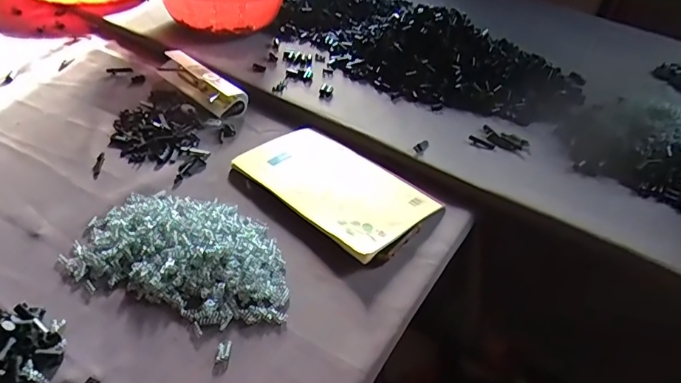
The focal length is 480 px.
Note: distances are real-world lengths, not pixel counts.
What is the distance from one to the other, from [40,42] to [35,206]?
0.423 metres

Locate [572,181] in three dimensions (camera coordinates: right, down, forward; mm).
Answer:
(294, -13, 603)

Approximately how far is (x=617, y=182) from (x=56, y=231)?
0.643 meters

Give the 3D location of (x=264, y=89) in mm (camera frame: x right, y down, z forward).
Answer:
(-110, -147, 689)

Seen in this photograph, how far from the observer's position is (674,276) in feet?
1.571

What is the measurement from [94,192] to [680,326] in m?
0.642

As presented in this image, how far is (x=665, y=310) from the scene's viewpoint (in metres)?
0.510

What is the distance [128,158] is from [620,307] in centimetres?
58.7

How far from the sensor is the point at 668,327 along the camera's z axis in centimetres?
51.9

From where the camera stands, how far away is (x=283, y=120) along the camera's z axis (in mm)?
655

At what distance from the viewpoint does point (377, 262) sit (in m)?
0.461

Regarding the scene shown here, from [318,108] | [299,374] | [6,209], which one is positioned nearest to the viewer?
[299,374]

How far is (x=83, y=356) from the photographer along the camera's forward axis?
35.6 centimetres

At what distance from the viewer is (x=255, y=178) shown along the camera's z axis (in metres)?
0.545

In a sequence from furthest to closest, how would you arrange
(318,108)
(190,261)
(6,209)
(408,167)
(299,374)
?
1. (318,108)
2. (408,167)
3. (6,209)
4. (190,261)
5. (299,374)

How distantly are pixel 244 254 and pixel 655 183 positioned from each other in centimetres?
51.3

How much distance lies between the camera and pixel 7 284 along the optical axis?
0.400 metres

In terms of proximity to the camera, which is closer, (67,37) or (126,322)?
(126,322)

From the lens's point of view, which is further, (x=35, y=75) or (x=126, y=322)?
(x=35, y=75)

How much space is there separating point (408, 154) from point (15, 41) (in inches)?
25.77

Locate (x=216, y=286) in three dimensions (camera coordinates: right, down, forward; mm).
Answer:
(-107, 82, 408)

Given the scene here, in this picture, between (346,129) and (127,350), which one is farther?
(346,129)

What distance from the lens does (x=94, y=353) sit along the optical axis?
359 mm
